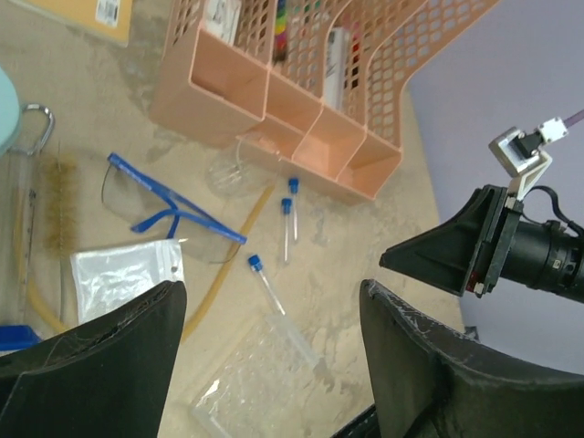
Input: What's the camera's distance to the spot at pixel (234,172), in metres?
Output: 0.465
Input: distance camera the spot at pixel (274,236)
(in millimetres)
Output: 487
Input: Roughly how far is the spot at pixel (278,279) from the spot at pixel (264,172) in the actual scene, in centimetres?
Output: 13.4
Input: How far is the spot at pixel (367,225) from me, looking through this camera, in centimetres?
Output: 61.9
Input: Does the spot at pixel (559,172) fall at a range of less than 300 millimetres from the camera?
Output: No.
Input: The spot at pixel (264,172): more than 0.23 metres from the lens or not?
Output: Yes.
